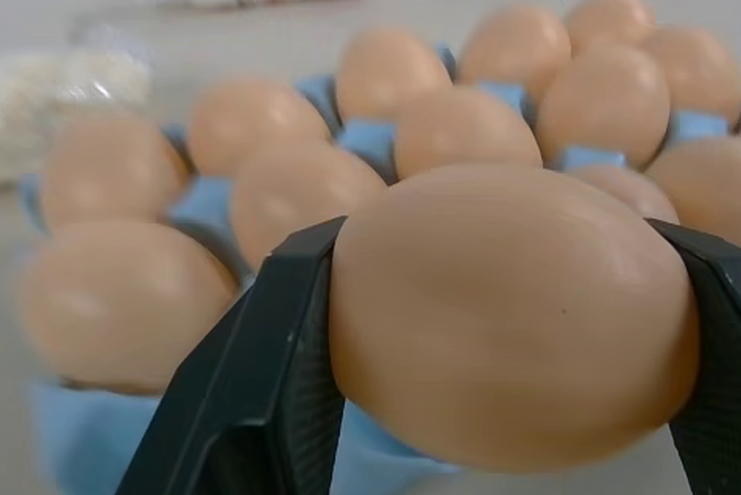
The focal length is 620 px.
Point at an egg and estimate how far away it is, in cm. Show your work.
Pixel: (512, 319)
Edge pixels: (329, 318), (696, 318)
Apparent size = 696 - 329 = 367 px
True size ≈ 4.5 cm
Distance from the camera = focal length * true size / apparent size = 620 * 4.5 / 367 = 7.6 cm
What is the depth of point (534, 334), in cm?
7.0
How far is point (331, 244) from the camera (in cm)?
8.3
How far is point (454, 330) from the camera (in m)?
0.07
